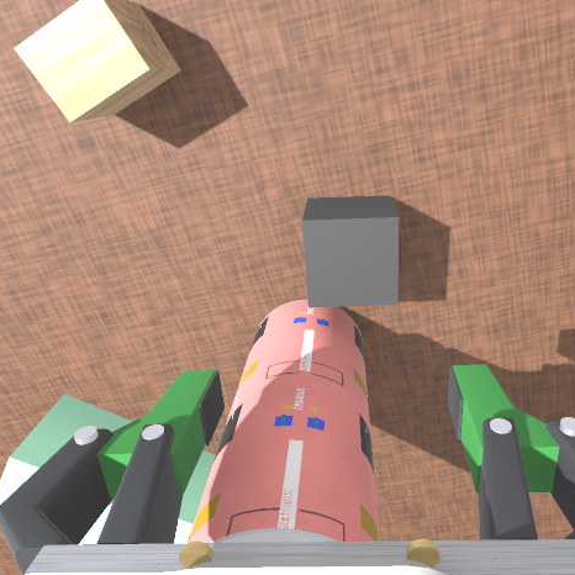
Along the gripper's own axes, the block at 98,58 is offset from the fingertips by 0.077 m to the left, 0.086 m up and 0.056 m forward.
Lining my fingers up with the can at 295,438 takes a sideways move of 0.011 m to the left.
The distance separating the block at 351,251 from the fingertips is 0.063 m.
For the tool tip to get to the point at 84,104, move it 0.085 m to the left, 0.072 m up and 0.056 m forward.
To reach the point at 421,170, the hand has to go right.
